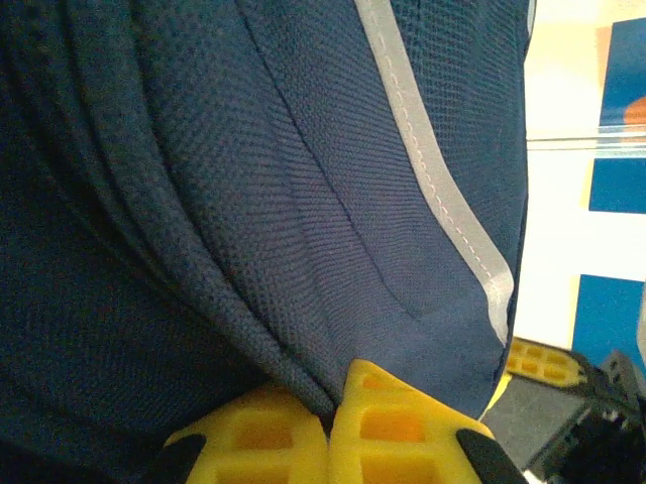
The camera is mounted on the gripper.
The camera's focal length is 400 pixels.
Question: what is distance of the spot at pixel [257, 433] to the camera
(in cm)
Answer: 7.0 cm

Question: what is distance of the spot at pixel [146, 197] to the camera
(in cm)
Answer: 4.7 cm

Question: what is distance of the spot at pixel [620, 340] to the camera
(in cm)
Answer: 61.6 cm

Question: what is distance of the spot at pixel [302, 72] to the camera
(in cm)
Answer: 6.7 cm

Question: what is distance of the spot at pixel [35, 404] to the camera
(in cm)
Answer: 6.2 cm

